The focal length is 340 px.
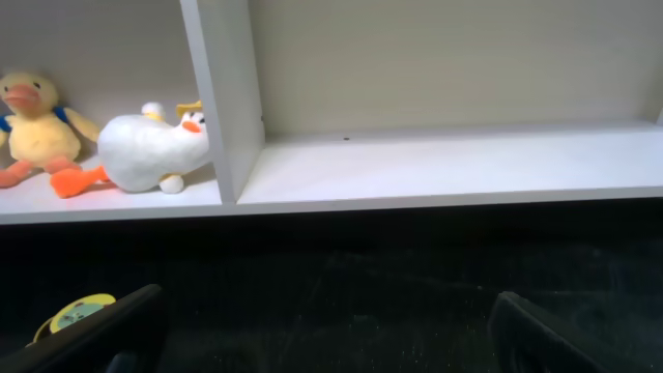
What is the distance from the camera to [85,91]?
16.43 inches

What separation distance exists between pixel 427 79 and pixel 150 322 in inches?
16.73

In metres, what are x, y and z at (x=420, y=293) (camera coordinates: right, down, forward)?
(0.086, 0.099, 0.323)

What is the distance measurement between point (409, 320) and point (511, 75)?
0.34 meters

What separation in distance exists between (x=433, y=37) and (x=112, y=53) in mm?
384

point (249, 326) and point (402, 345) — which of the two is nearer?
point (402, 345)

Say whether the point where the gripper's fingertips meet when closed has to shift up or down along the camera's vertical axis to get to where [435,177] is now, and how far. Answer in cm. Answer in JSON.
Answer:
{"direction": "up", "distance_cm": 4.3}

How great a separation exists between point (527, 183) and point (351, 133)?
0.734ft

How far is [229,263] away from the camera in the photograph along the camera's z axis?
14.88 inches

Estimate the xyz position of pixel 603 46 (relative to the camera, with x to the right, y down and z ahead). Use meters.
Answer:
(0.338, -0.178, 0.416)

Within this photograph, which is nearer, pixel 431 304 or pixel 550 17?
pixel 431 304

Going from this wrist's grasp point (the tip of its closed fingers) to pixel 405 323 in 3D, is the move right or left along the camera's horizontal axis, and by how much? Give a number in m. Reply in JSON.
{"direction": "right", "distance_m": 0.066}

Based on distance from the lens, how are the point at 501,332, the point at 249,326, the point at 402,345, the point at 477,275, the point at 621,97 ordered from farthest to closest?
1. the point at 621,97
2. the point at 477,275
3. the point at 249,326
4. the point at 402,345
5. the point at 501,332

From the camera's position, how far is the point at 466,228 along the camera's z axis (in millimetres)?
407

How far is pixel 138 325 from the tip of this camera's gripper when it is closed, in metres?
0.05

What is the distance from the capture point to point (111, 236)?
1.430 feet

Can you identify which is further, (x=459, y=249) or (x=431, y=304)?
(x=459, y=249)

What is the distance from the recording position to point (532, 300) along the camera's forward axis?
308 millimetres

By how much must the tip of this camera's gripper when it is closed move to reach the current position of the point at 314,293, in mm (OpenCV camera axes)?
(-15, 71, 232)

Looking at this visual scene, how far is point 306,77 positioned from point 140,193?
23.6cm

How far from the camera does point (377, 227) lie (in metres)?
0.42

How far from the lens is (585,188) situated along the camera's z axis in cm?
30.6

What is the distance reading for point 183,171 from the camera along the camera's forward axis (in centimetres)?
33.2

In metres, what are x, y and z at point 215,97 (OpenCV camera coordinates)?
(-0.093, -0.075, 0.277)

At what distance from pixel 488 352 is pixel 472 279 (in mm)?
82

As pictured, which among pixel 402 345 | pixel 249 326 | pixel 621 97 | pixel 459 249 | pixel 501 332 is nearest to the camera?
pixel 501 332

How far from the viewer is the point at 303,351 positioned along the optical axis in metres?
0.28
